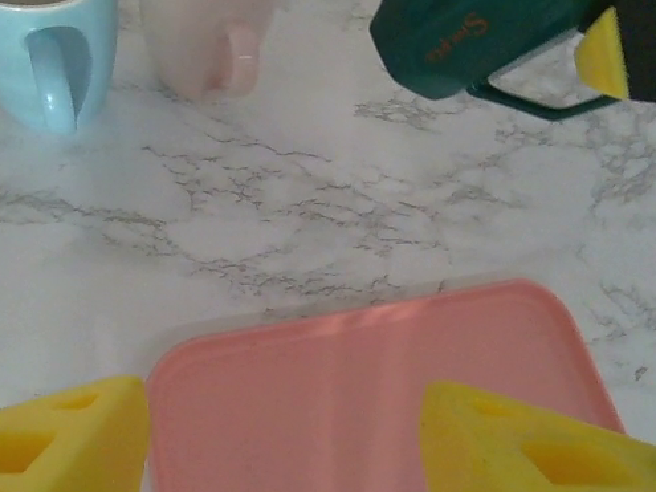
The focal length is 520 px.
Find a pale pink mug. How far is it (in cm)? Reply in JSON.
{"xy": [210, 1], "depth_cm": 25.8}
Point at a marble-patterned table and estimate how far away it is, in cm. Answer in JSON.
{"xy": [296, 207], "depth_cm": 33.1}
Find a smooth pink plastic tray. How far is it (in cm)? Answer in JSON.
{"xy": [362, 419], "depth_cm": 28.1}
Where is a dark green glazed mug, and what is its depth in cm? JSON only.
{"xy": [481, 1], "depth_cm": 22.0}
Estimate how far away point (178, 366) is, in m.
0.27
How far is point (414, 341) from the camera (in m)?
0.31
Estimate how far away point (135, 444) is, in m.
0.09
